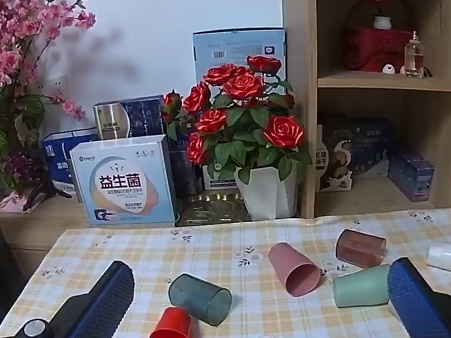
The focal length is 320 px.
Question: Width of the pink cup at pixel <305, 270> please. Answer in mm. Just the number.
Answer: 64

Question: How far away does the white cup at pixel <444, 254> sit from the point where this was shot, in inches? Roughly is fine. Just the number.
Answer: 22

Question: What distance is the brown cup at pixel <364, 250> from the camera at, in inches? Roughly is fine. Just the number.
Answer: 23

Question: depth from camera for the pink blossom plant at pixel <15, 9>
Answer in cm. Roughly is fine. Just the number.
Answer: 65

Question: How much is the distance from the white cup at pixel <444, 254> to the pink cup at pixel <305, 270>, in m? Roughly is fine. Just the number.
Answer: 0.30

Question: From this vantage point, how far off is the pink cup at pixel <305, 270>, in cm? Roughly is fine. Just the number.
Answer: 59

